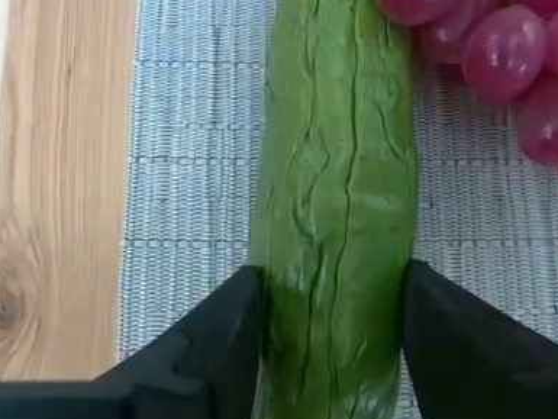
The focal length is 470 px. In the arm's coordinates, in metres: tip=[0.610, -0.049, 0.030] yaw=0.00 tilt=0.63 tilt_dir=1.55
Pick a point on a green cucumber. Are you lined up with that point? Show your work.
Green cucumber: pixel (335, 160)
Going straight down, the gripper lands at: (322, 284)
Error right in the image ≈ 0.001 m
Error up in the image ≈ 0.025 m
Image right, in the arm's axes = (cos(yaw), sin(yaw)) = (cos(0.00), sin(0.00)) = (1.000, 0.000)
Image up, in the arm's axes = (-sin(yaw), cos(yaw)) = (0.000, 1.000)
Move = error right × image right + error up × image up = 0.001 × (1.000, 0.000) + 0.025 × (0.000, 1.000) = (0.001, 0.025) m
Goal = tip + move = (0.610, -0.049) + (0.001, 0.025) = (0.611, -0.024) m
Distance to move = √(0.001² + 0.025²) = 0.025 m
Lined up (within 0.02 m)? 0.025 ≥ 0.02, so no
